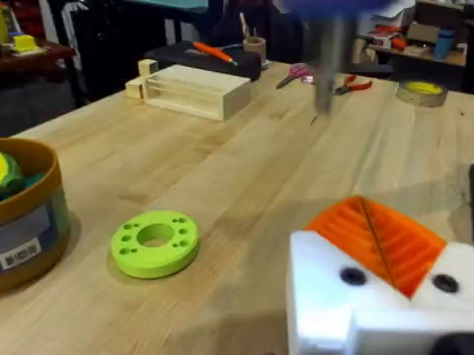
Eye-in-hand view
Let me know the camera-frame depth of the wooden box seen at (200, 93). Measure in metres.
0.68
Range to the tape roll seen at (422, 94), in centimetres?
79
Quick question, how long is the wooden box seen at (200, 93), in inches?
8
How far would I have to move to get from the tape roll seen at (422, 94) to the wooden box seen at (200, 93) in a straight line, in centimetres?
47
